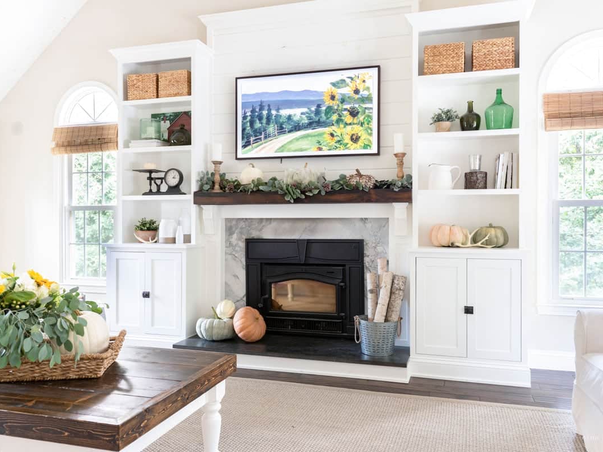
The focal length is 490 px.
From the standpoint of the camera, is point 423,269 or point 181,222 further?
point 181,222

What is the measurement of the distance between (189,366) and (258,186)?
209 centimetres

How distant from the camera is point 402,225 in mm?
3788

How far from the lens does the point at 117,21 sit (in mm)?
4852

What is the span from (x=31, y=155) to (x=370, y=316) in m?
3.98

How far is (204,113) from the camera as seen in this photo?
4312 mm

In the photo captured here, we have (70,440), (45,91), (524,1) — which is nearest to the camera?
(70,440)

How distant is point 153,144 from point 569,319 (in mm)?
3685

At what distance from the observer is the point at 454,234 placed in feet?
11.6

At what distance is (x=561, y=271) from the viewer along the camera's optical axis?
12.1 feet

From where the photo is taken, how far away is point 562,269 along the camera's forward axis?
12.2ft

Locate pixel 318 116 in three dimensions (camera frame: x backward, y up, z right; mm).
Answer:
(-4018, 902, 140)

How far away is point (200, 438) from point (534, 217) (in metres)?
2.83

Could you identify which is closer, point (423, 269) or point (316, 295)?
point (423, 269)

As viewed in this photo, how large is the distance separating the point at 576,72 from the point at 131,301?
4038mm

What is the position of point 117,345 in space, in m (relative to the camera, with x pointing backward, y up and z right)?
(-2.00, -0.49, -0.75)

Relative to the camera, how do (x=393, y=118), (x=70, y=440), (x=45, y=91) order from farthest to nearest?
(x=45, y=91), (x=393, y=118), (x=70, y=440)

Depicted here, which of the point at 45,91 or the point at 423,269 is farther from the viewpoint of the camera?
the point at 45,91

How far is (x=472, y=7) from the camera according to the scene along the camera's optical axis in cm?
337

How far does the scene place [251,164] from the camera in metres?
4.15

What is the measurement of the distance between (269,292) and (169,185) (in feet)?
4.34

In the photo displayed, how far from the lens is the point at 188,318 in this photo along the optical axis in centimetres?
413

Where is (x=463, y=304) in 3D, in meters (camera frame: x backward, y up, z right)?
(-3.41, -0.55, 1.14)
